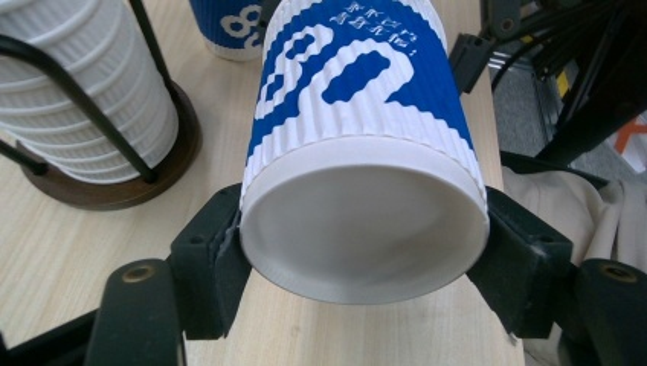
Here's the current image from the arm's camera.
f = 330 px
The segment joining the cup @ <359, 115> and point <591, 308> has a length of 5.4 cm.
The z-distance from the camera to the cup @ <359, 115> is 6.8 cm.
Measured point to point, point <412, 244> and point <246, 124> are 19.4 cm apart.
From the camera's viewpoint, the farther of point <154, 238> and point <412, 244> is point <154, 238>.
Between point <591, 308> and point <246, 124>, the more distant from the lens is point <246, 124>.
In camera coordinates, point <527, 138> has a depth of 112.9 cm.
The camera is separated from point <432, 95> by 7.5 cm.
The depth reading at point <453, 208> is 7.1 cm.
